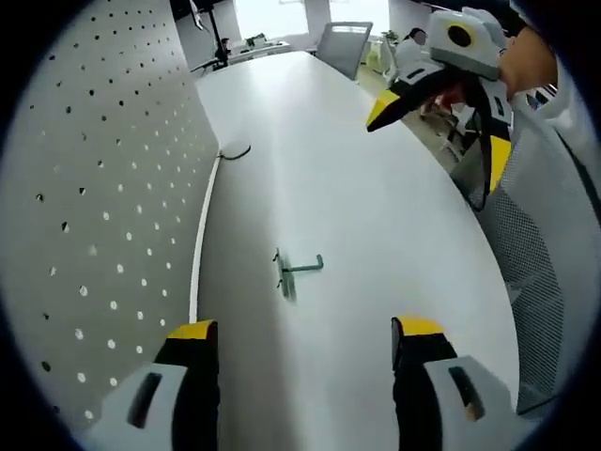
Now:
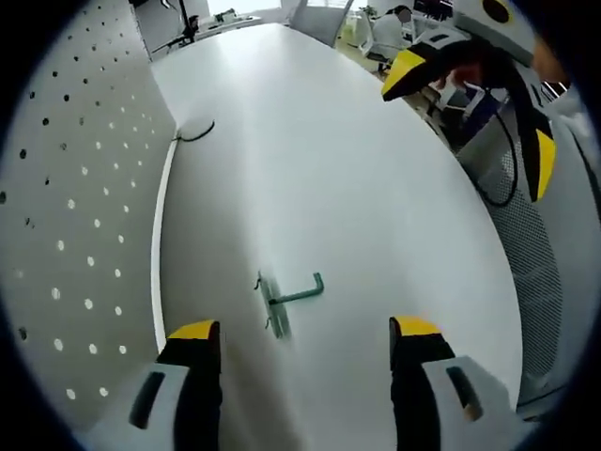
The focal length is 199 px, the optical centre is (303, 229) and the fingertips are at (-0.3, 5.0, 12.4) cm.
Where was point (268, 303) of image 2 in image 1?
[281, 270]
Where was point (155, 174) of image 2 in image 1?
[199, 185]
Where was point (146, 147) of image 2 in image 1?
[191, 159]
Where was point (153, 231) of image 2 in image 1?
[197, 238]
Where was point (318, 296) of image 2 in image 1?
[319, 270]
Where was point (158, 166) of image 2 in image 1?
[203, 179]
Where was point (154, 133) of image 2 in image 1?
[202, 150]
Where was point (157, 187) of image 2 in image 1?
[202, 198]
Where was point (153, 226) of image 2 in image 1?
[197, 233]
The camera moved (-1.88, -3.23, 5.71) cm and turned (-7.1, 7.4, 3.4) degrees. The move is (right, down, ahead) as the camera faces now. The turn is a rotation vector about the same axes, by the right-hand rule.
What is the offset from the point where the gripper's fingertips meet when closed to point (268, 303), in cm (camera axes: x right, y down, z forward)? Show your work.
Match in image 1: (281, 270)
Lens distortion: small
With the camera's turn undone = (281, 270) rotated by (7.1, -7.4, -3.4) degrees = (257, 247)
Parallax in y = 247 - 303 = -56 px
Pixels from centre = 247 - 229 = 18 px
Depth = (focal length * move down - pixels from centre * move ahead) / parallax = (199 * (-3.23) - 18 * 5.71) / (-56) = (-642.77 - 102.78) / (-56) = -745.55 / (-56) = 13.3 cm
Right of the camera: about -2.5 cm
Down from the camera: about 5.2 cm
From the fingertips = (right, down, depth) - fingertips = (-2.5, 5.2, 13.3) - (-0.3, 5.0, 12.4) = (-2.2, 0.2, 0.9) cm
If I closed now, would that point be between the fingertips? maybe
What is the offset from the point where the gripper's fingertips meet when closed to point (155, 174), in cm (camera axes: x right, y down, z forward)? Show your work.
Match in image 1: (199, 185)
Lens distortion: too large to triangulate
Depth by eye: about 15.9 cm
Right of the camera: about -15.3 cm
Down from the camera: about -5.7 cm
From the fingertips = (right, down, depth) - fingertips = (-15.3, -5.7, 15.9) - (-0.3, 5.0, 12.4) = (-15.0, -10.7, 3.5) cm
If I closed now, would that point be between the fingertips? no
